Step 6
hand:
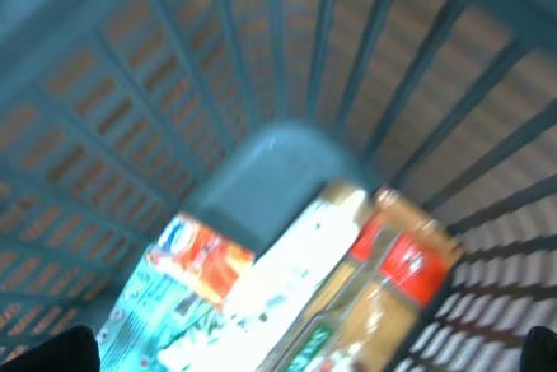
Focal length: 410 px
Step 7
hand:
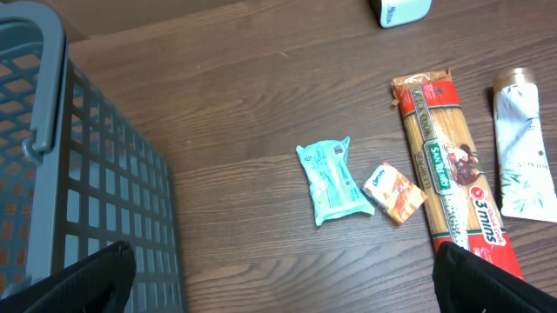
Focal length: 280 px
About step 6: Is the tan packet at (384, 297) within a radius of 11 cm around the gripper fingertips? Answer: no
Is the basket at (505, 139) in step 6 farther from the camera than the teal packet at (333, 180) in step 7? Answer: no
